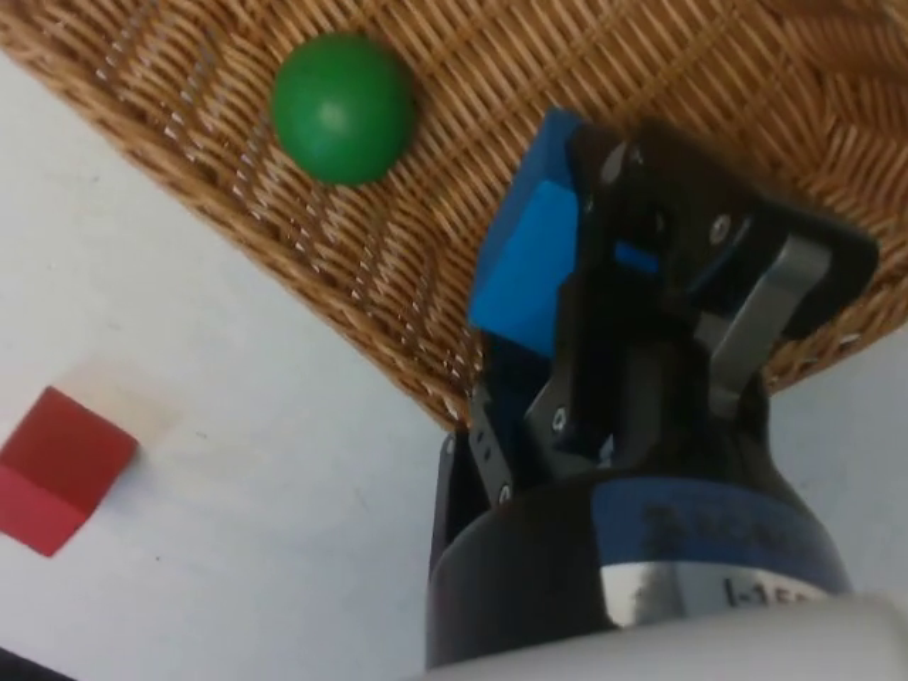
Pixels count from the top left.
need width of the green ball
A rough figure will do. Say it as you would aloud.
Forty-two millimetres
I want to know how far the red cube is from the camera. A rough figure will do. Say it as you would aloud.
Four hundred millimetres
